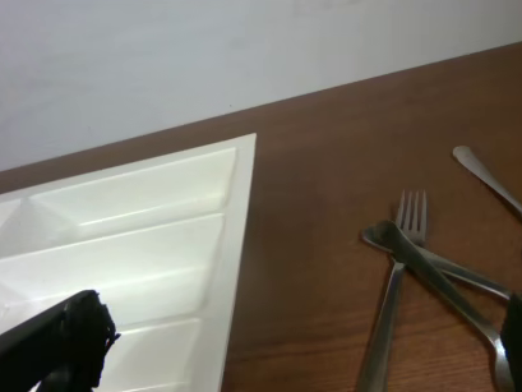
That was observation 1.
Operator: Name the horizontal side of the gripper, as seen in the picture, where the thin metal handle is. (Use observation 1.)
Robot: right
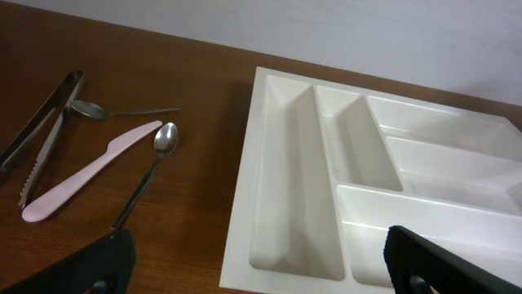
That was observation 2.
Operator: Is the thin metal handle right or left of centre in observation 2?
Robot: left
